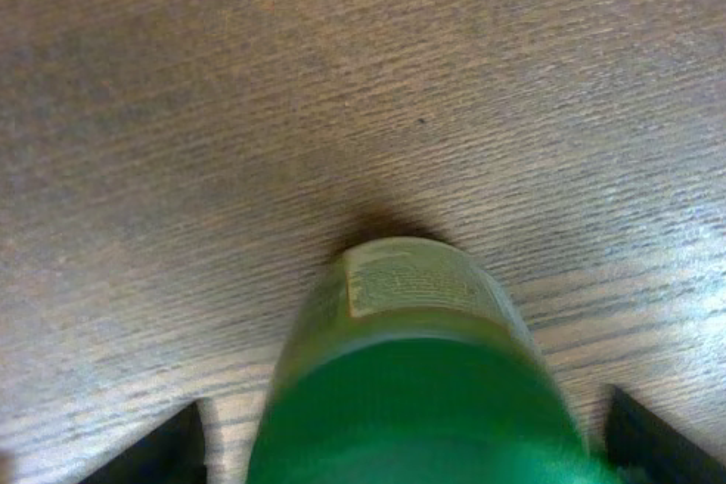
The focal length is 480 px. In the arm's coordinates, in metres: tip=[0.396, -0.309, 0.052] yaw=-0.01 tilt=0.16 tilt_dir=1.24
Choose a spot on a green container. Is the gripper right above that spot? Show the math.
Green container: at (416, 428)
Going straight down, the gripper lands at: (381, 305)
Offset right in the image ≈ 0.003 m
Offset up in the image ≈ 0.019 m (as if seen from straight overhead; perspective puts the point's pixel below the landing spot)
Image right, in the arm's axes = (cos(yaw), sin(yaw)) = (cos(-0.01), sin(-0.01)) = (1.000, -0.010)
Image up, in the arm's axes = (-sin(yaw), cos(yaw)) = (0.010, 1.000)
Move = offset right × image right + offset up × image up = 0.003 × (1.000, -0.010) + 0.019 × (0.010, 1.000) = (0.003, 0.019) m
New position = tip + move = (0.396, -0.309) + (0.003, 0.019) = (0.399, -0.290) m
Length of the move = √(0.003² + 0.019²) = 0.019 m
Lined up (within 0.02 m)? 0.019 < 0.02, so yes
